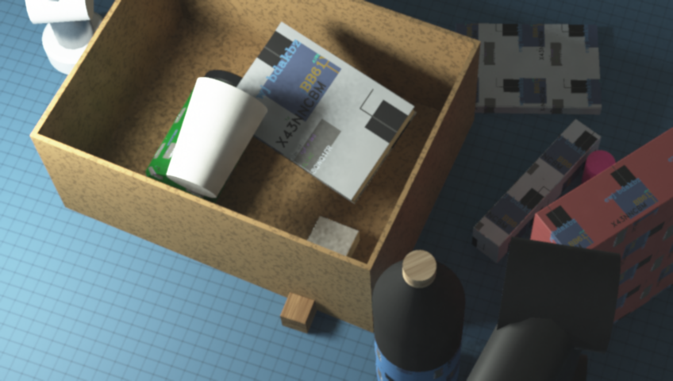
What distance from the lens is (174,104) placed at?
1665 millimetres

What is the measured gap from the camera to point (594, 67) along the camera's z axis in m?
1.648

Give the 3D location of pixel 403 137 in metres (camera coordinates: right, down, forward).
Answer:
(0.080, -0.063, 1.628)

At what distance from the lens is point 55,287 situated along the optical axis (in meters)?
1.561

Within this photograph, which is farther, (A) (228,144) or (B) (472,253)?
(B) (472,253)

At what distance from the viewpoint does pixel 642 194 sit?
1.265m

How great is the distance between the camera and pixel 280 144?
4.949 feet

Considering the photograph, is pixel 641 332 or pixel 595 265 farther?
pixel 641 332

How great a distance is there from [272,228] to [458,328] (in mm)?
232

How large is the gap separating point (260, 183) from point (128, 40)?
22.9 centimetres

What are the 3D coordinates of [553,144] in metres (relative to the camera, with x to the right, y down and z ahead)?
(0.251, -0.053, 1.566)

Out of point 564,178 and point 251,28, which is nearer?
point 564,178

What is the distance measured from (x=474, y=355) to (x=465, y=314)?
4.9cm

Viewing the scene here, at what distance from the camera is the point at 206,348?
1.518m

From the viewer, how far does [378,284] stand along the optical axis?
1282mm

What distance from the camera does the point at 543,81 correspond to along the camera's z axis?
64.63 inches

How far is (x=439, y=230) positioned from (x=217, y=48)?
0.372 meters

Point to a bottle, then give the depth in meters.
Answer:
(418, 321), 1.247 meters
